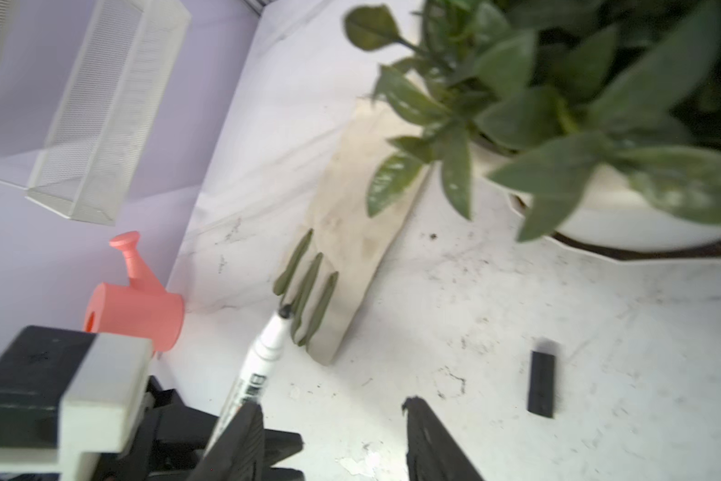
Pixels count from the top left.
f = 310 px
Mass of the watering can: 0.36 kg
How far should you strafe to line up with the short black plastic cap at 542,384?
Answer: Should be 5.1 in to the right.
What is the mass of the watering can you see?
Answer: The watering can has a mass of 0.36 kg.
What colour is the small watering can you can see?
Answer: Coral pink
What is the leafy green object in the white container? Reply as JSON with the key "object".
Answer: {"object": "potted plant"}
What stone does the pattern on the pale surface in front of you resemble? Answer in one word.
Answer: Marble
